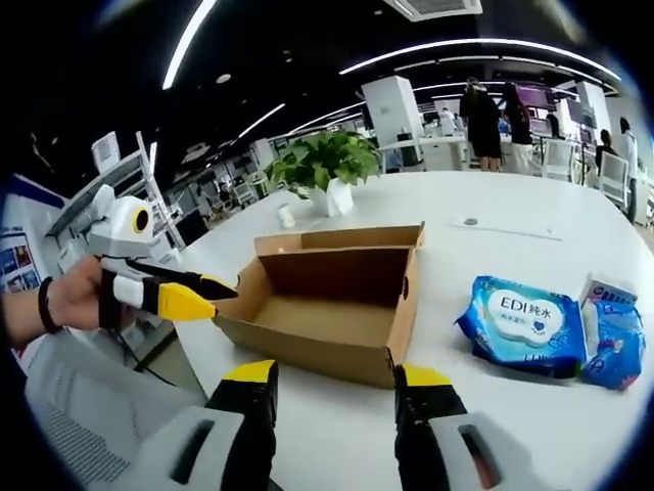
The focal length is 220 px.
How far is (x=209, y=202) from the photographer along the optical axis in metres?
5.185

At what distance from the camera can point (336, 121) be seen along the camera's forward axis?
5.313 meters

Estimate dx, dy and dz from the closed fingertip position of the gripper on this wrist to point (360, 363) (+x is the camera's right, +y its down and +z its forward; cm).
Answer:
(1.2, 4.0, 6.2)

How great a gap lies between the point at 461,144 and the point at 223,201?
5679 millimetres

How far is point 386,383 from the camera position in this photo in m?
0.200

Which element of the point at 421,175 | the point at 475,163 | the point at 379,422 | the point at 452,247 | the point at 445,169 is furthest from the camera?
the point at 445,169

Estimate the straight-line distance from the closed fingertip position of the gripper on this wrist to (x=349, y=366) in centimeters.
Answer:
9.0

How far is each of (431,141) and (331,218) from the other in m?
2.773

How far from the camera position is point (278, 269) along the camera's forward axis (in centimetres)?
39.9

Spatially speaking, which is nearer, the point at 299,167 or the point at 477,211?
the point at 477,211

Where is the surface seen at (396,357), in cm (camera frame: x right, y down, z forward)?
(5.8, 8.8, 18.5)

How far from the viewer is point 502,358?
160 mm

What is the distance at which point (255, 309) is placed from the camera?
0.387 meters

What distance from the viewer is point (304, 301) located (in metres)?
0.386

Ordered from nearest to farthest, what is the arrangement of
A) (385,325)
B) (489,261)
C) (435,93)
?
(385,325) < (489,261) < (435,93)

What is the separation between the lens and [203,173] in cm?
504.1

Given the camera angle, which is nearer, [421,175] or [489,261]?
[489,261]

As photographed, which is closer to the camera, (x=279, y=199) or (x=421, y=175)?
(x=421, y=175)

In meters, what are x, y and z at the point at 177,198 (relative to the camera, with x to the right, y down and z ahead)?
(-4.398, -1.796, 4.626)

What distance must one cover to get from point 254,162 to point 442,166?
5073 mm

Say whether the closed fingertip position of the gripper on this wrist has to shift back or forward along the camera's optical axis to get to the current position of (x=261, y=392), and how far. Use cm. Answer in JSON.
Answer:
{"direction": "back", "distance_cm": 5.4}

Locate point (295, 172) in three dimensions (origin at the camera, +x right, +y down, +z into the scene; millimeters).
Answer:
(-128, -292, 641)

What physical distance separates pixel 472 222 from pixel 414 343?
36.2 cm

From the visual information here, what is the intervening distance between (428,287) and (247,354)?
1.026 ft

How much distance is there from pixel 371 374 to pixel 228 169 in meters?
6.745

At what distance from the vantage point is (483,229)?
1.323 ft

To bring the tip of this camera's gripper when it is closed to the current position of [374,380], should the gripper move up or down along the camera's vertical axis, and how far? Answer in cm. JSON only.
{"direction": "down", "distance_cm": 6.8}
